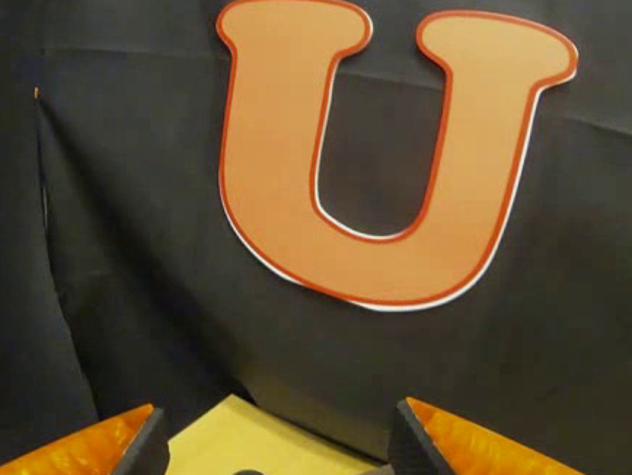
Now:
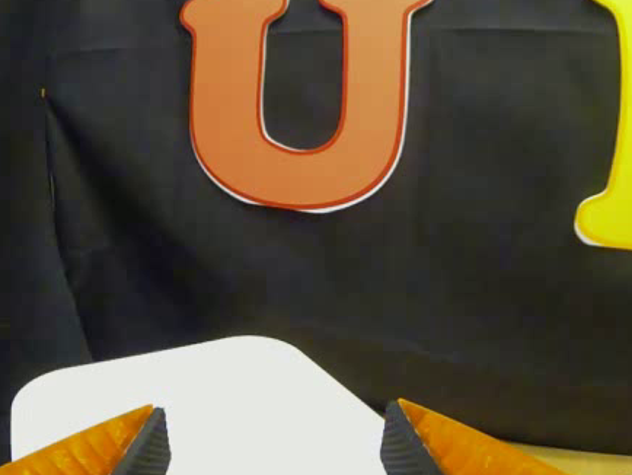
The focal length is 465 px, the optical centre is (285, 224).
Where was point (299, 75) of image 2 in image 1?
[373, 137]
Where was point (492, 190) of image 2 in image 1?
[580, 323]
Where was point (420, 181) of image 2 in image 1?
[501, 297]
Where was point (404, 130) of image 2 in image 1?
[499, 238]
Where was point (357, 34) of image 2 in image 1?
[463, 102]
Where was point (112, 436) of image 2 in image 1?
on the gripper
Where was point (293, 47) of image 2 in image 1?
[368, 98]
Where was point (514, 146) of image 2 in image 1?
[619, 282]
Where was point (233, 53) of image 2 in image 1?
[288, 90]
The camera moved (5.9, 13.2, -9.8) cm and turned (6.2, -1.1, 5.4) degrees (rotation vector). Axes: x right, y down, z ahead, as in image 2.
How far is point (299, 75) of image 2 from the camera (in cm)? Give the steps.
In image 1: (373, 137)
Lens distortion: too large to triangulate
Depth ≈ 46.6 cm
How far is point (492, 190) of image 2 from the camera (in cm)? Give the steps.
In image 1: (580, 323)
Lens distortion: too large to triangulate
Depth ≈ 38.8 cm
